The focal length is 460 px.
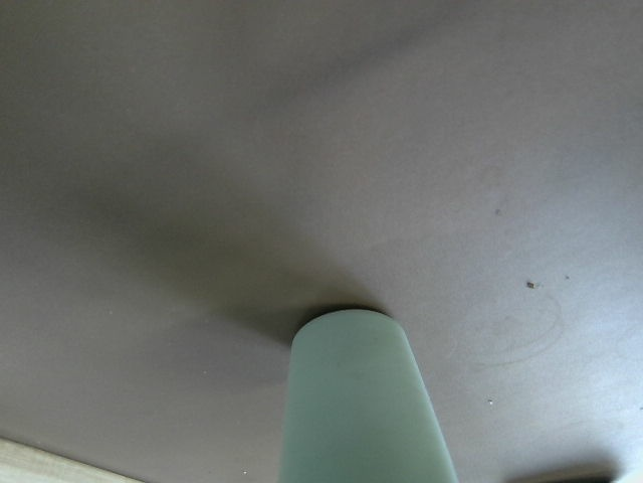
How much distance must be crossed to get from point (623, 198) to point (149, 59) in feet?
0.574

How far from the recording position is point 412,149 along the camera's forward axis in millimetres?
156

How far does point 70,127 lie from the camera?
0.142 meters

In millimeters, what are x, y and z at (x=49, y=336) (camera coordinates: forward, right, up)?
(221, -130, -46)

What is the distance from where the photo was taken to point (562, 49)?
0.134 metres

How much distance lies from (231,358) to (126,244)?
0.095 meters

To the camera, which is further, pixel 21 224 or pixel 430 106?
pixel 21 224

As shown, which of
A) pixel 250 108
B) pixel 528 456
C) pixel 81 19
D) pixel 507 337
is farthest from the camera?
pixel 528 456

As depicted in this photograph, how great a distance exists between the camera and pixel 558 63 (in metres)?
0.137

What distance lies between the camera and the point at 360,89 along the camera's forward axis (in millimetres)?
139

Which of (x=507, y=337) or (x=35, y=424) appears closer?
(x=507, y=337)

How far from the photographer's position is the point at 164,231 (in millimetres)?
176

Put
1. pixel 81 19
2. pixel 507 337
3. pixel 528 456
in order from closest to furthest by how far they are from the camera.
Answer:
pixel 81 19, pixel 507 337, pixel 528 456

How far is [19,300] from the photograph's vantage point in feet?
0.655

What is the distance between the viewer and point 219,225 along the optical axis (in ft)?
0.575

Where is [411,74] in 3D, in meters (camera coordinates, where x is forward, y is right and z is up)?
(0.137, 0.026, 0.049)

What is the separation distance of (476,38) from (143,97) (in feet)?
0.319

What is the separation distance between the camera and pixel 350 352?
0.190m

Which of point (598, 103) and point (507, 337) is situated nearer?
point (598, 103)

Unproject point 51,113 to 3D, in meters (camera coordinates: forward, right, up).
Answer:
(0.138, -0.081, 0.038)

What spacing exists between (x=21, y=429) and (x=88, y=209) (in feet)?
0.695

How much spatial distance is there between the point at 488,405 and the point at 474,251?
0.534 feet

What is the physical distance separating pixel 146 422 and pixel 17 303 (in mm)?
131
